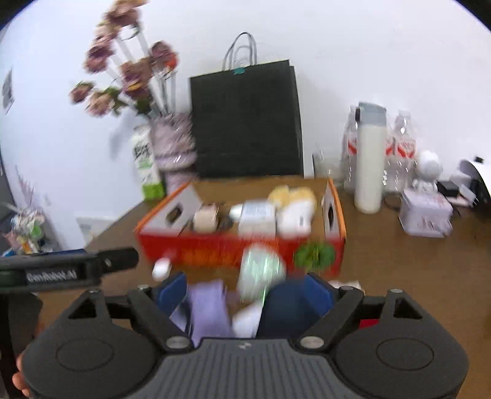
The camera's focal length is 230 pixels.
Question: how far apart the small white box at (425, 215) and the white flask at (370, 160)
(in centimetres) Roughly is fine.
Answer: 16

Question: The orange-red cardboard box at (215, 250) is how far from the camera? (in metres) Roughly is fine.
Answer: 0.32

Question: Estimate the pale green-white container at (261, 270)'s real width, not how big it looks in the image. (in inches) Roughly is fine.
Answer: 2

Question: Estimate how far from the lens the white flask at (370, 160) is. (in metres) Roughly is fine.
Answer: 0.39

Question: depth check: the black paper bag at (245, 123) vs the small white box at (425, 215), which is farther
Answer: black paper bag

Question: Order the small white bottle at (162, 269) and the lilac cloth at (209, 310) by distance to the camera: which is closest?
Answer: lilac cloth

